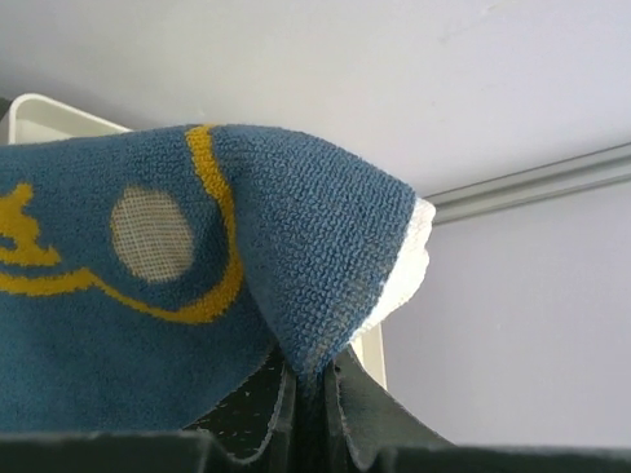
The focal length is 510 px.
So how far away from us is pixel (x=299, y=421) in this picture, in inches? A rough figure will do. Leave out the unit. 3
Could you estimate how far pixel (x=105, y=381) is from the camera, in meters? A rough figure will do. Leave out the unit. 0.15
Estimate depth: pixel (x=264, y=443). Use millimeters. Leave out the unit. 66
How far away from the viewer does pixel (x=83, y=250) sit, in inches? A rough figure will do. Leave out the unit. 6
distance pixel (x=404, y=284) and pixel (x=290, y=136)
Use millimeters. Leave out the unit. 45
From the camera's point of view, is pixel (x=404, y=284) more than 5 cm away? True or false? True.
